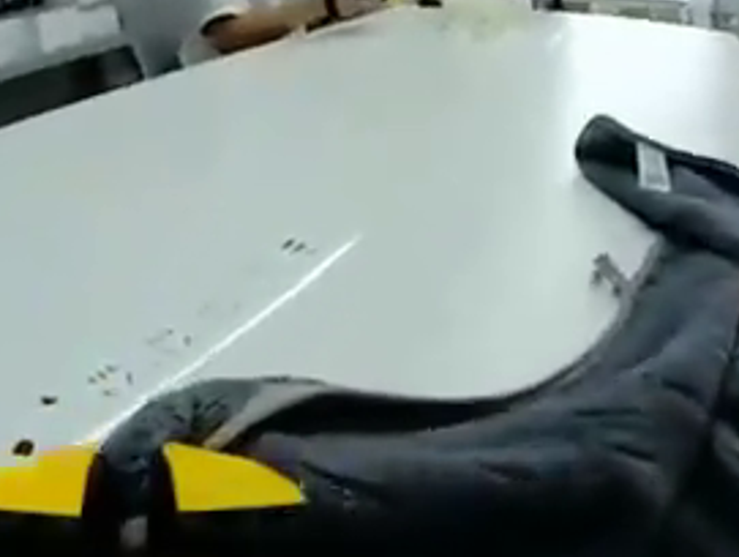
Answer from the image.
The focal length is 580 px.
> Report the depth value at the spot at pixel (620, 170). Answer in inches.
19.3 inches
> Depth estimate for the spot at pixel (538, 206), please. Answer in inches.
20.0 inches
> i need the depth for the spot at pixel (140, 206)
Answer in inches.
20.2 inches
